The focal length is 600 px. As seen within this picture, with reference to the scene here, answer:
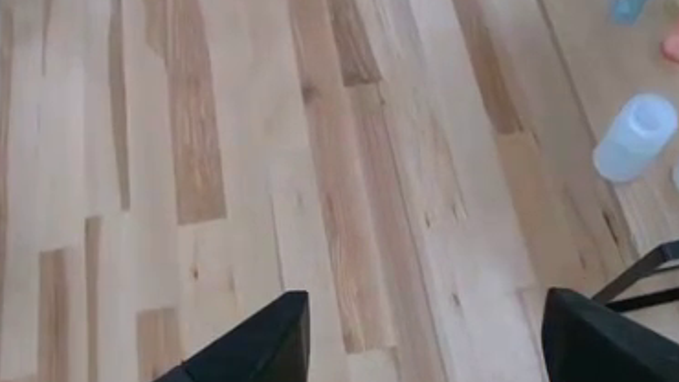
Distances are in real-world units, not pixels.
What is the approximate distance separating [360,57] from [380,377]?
324mm

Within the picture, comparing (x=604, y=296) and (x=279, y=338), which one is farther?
(x=604, y=296)

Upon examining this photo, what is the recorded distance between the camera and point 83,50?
66.3 centimetres

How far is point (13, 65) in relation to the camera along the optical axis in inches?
26.08

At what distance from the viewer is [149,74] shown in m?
0.642

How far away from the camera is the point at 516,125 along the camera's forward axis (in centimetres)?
58.0

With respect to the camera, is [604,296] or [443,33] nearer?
[604,296]

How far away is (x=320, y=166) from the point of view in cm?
58.1

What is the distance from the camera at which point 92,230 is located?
1.884ft

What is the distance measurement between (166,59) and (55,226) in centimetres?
20.5

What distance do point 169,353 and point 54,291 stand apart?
0.127 metres

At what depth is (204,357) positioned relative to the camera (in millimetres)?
77

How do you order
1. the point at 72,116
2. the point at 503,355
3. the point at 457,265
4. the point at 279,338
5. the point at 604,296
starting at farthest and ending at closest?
1. the point at 72,116
2. the point at 457,265
3. the point at 503,355
4. the point at 604,296
5. the point at 279,338

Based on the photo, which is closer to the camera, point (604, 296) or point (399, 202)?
point (604, 296)

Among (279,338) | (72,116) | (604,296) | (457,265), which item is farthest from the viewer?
(72,116)

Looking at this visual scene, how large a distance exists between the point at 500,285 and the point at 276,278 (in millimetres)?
200

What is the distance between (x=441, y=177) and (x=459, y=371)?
0.593 ft

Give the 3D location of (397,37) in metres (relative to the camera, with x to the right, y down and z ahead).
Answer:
(0.062, -0.161, 0.634)

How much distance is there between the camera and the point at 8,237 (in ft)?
1.899

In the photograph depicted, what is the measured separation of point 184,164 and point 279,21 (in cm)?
19.0

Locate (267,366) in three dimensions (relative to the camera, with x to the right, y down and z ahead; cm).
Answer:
(-0.9, 2.3, 7.6)

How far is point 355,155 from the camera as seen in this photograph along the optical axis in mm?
583

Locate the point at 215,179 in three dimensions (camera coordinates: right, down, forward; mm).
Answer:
(-118, -11, 585)
